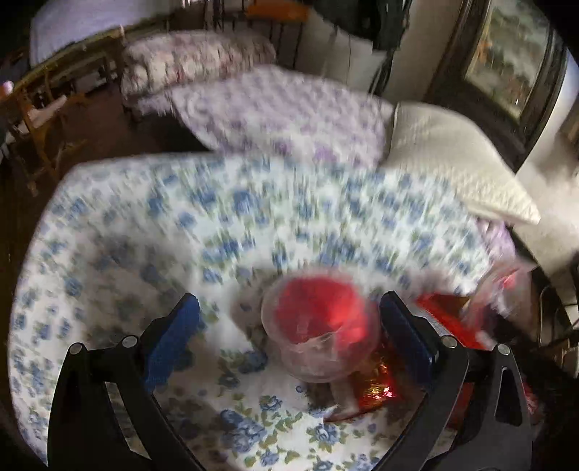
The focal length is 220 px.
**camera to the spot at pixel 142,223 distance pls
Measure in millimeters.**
143 millimeters

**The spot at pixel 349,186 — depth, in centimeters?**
20.0 centimeters

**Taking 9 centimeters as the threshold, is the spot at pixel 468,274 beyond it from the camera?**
yep

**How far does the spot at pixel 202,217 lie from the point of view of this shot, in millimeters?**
155 millimeters

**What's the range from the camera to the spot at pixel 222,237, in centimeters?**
14.9 centimeters

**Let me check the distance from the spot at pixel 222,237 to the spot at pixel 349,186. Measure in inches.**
4.8 inches

